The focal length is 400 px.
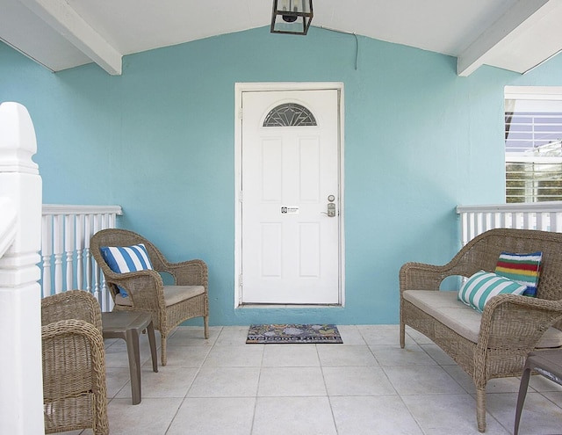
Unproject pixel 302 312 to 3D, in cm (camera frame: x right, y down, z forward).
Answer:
(19, 85, 356)

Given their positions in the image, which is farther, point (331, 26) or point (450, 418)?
point (331, 26)

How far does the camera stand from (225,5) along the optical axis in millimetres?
3117

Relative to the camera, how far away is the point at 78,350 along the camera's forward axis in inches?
57.2

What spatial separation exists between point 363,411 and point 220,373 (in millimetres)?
954

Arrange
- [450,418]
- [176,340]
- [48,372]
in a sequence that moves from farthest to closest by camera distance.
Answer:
[176,340], [450,418], [48,372]

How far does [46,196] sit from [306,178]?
2.41m

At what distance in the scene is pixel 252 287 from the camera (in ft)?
12.2

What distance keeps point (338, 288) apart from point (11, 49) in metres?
3.81

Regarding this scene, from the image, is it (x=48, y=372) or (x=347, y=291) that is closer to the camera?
(x=48, y=372)

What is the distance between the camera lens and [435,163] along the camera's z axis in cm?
358

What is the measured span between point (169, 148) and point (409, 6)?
7.54ft

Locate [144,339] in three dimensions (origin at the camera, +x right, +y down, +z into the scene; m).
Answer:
(-1.13, 1.01, 3.27)

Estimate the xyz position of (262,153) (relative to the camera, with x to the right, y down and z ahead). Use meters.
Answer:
(-0.17, -0.60, 3.70)

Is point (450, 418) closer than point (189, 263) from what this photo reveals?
Yes

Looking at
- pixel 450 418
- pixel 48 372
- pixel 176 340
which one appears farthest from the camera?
pixel 176 340

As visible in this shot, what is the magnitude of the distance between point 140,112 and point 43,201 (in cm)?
119

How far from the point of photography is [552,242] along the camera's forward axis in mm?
2166

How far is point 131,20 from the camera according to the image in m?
3.09

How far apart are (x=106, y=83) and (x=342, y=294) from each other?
2916mm

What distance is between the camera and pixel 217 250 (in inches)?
142

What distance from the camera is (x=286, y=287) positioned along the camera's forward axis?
12.2 feet

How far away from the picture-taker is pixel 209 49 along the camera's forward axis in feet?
11.9
